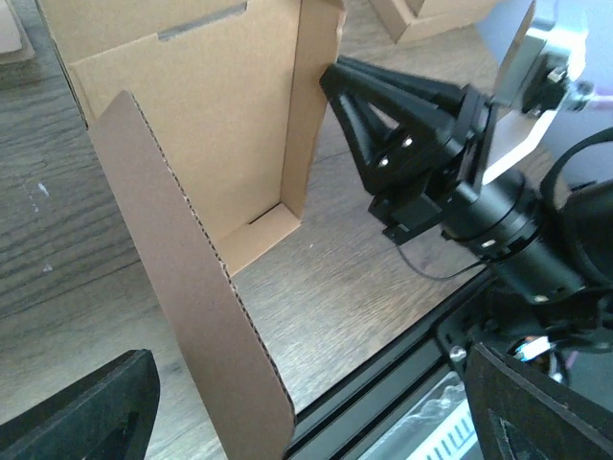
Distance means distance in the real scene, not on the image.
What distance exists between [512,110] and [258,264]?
0.232 m

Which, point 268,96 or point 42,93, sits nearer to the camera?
point 268,96

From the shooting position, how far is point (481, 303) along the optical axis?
416 mm

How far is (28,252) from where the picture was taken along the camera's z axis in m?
0.277

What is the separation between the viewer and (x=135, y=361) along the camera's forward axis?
0.083 m

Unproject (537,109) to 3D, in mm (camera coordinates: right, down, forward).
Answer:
(103, -56, 169)

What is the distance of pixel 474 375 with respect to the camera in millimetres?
90

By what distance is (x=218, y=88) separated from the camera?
199mm

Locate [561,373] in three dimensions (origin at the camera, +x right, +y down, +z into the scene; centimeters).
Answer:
(30.0, 16.7, 44.3)

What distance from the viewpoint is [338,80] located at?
21.6 cm

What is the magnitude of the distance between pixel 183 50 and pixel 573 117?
60.8cm

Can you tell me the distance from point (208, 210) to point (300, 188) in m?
0.080

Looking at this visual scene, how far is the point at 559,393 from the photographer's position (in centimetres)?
6.6

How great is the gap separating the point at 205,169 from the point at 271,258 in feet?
0.423

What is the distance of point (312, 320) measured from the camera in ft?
1.148

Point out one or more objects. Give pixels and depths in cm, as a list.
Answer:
- tray [206,134]: 21.9 cm

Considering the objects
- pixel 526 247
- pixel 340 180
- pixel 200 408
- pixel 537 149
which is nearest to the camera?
pixel 526 247
